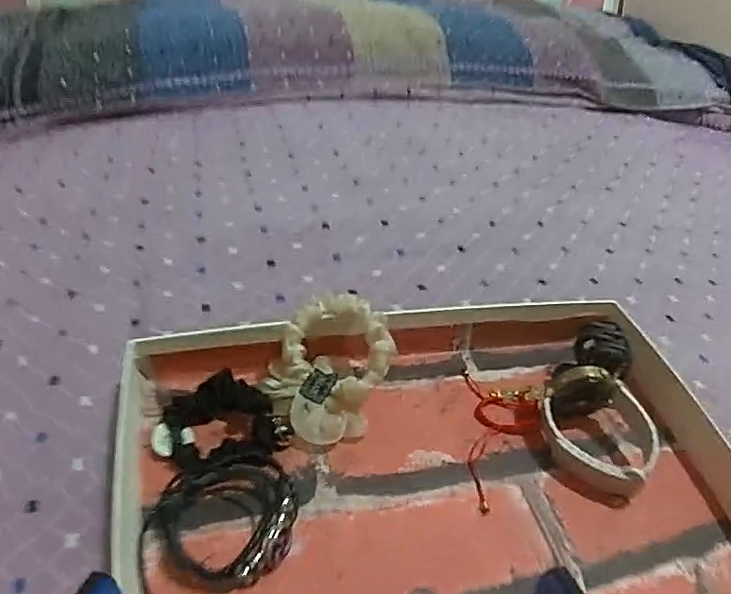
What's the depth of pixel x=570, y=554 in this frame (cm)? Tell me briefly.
Looking through the camera, pixel x=570, y=554 is about 26 cm away.
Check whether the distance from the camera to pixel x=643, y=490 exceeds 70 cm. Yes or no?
no
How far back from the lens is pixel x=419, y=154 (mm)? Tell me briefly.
Pixel x=419, y=154 appears at a camera distance of 696 mm.
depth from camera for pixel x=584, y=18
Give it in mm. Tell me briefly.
Measured from the camera, pixel x=584, y=18 is 1271 mm away.
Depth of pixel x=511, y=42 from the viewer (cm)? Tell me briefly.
The camera sees pixel x=511, y=42 at a depth of 97 cm.
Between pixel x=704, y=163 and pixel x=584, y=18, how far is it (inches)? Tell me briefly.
The vector from pixel x=584, y=18 to pixel x=704, y=163 has a length of 24 in.
